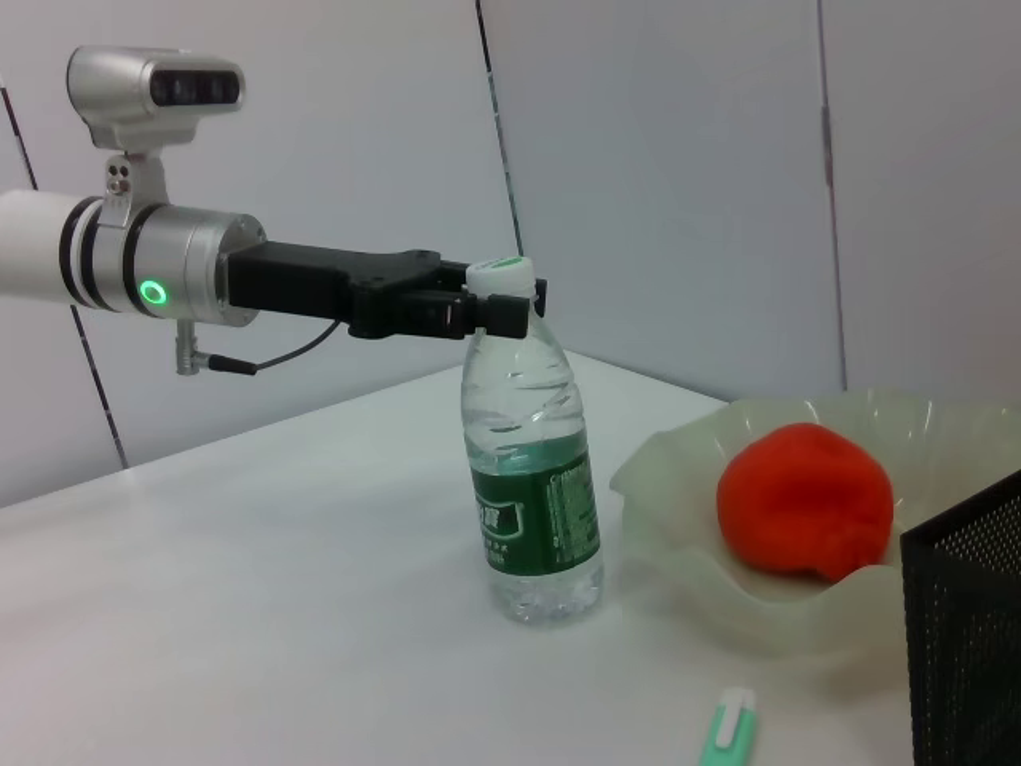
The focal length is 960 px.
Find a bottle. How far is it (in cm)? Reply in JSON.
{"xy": [522, 415], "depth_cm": 45.4}
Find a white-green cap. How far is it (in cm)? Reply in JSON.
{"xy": [508, 275], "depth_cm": 44.7}
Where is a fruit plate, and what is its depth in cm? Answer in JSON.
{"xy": [942, 454], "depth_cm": 51.3}
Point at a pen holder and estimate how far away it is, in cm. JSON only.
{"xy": [973, 546], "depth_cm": 31.1}
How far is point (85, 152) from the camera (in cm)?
76.3
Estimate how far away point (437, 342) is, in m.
0.936
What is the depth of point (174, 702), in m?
0.470
